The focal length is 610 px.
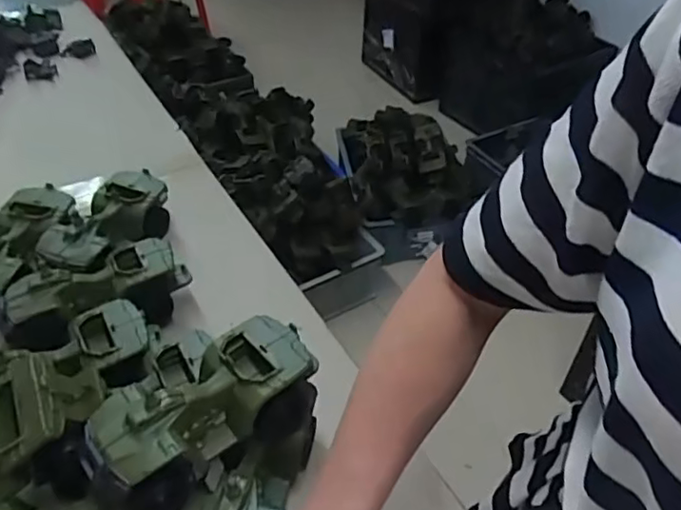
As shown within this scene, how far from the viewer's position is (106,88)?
3.629 ft

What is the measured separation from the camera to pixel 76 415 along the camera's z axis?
19.56 inches

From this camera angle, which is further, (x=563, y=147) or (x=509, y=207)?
(x=509, y=207)

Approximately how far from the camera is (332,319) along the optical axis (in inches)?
61.81

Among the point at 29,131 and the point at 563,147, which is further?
the point at 29,131

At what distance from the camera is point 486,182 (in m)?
1.75

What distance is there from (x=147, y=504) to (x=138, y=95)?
2.781 ft

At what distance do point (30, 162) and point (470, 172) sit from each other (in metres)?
1.15

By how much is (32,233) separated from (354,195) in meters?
1.04

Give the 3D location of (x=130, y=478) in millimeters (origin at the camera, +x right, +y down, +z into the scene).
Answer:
(-144, 153, 419)

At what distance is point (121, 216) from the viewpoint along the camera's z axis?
2.424ft

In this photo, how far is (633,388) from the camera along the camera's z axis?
237 mm

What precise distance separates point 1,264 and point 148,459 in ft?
1.16

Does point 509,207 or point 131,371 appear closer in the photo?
point 509,207

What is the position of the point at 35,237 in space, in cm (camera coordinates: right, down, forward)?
(-36.4, -2.1, 72.7)

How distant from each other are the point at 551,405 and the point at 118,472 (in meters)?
0.55

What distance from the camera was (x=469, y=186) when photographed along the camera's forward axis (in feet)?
5.60

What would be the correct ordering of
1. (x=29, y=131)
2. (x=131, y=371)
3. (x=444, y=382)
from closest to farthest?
(x=444, y=382), (x=131, y=371), (x=29, y=131)

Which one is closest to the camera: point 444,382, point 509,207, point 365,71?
point 509,207

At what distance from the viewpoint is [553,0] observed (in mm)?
2077

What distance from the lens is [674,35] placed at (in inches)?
9.41

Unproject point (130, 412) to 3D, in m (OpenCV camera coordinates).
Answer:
(-0.153, 0.114, 0.443)

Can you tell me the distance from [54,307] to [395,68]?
1908 millimetres
